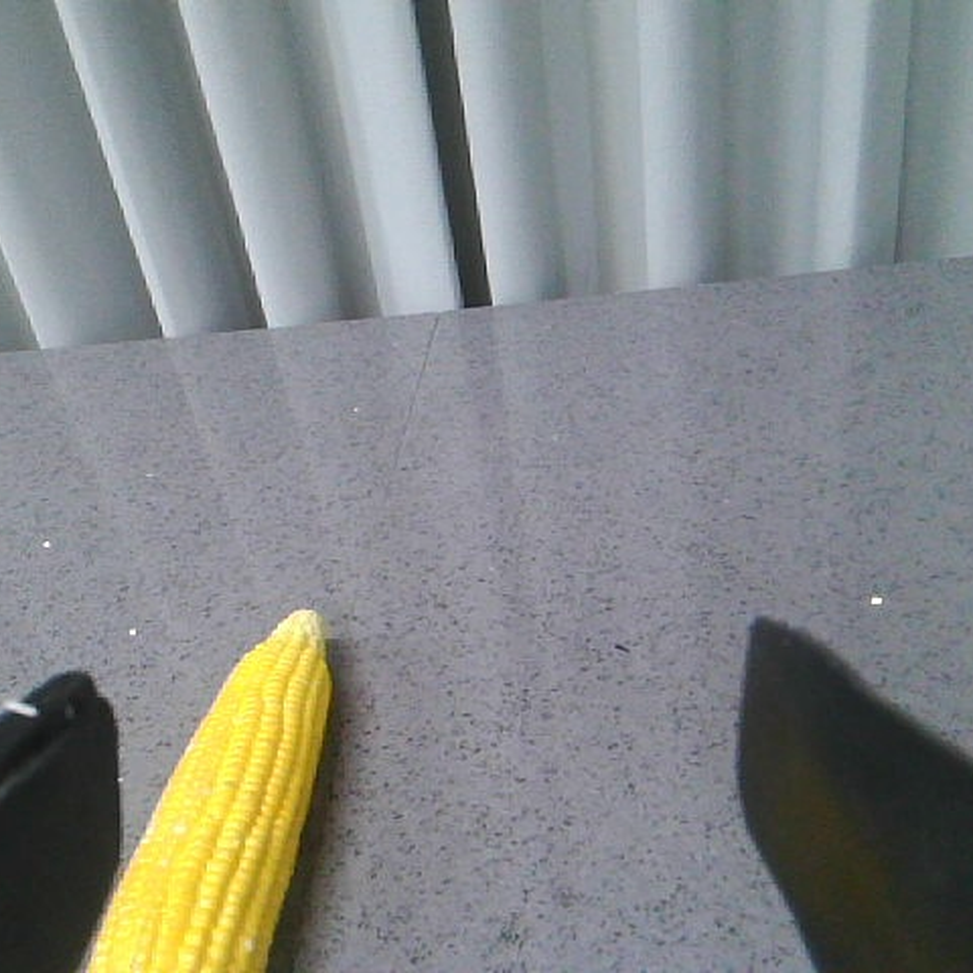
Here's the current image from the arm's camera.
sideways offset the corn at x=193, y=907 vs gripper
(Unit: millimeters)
left 69 mm
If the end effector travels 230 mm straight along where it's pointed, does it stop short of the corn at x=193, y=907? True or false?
false
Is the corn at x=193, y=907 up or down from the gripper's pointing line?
down
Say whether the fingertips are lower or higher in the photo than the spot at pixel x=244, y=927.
higher
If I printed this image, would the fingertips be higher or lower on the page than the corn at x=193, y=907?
higher
